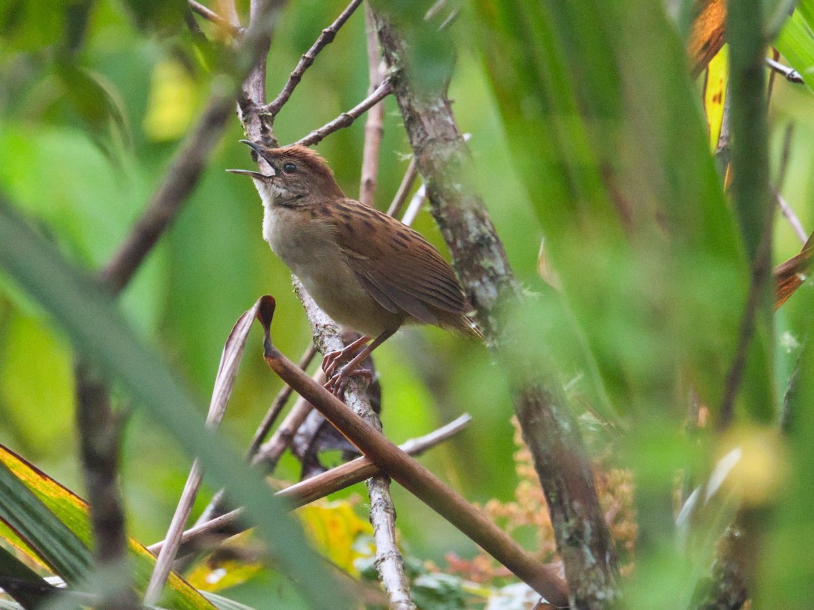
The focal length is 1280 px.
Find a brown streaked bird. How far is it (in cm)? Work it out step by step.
Pixel: (351, 257)
Edges: (241, 139), (481, 335)
Span in the image = √((481 − 241)² + (335 − 139)²) = 310 px
Real span ≈ 13.0 cm
Depth = focal length × real span / span in the image = 1280 × 13.0 / 310 = 53.7 cm
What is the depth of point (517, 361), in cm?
29.4
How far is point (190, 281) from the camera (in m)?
0.50
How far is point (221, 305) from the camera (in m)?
0.50
